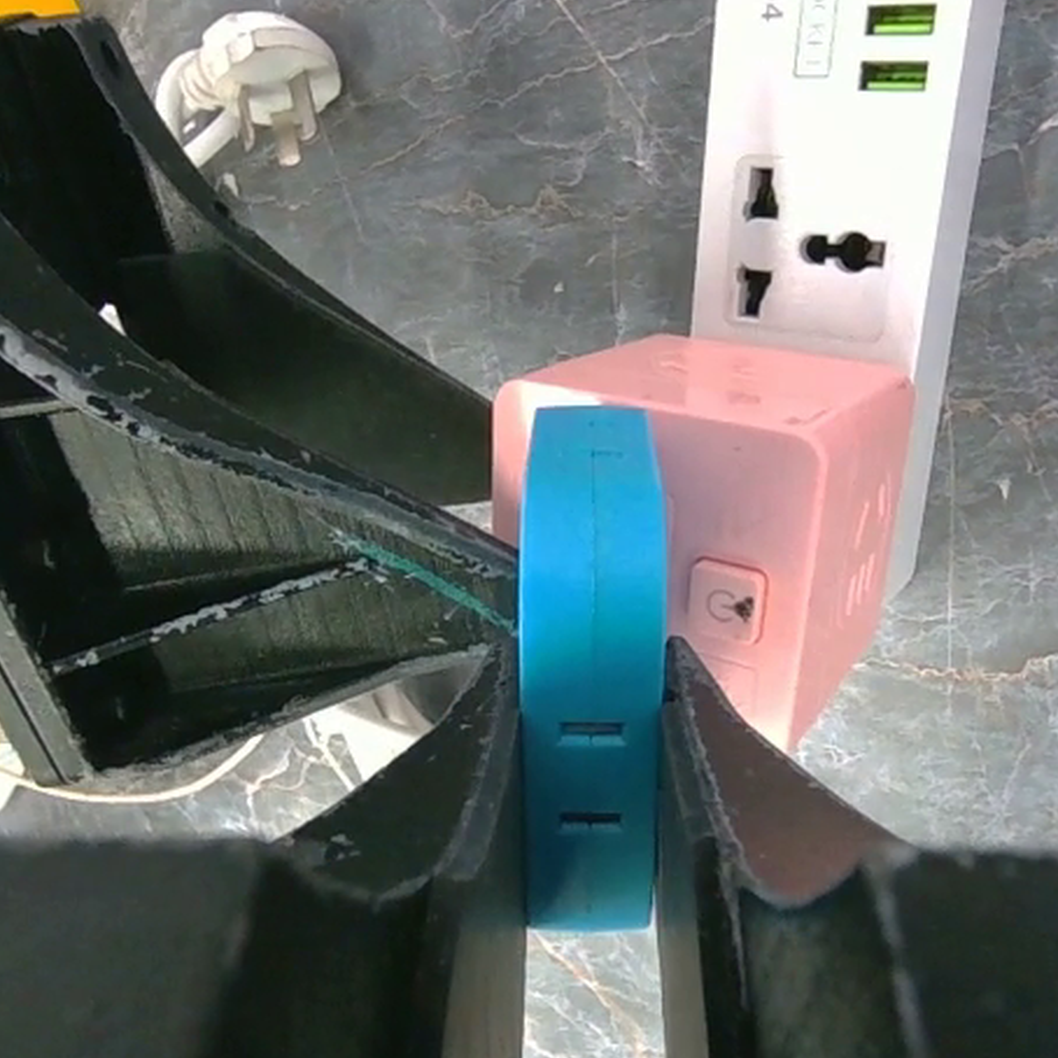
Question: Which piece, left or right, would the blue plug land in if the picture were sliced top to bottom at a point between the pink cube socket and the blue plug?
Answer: left

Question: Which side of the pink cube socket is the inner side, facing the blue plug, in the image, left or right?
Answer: left

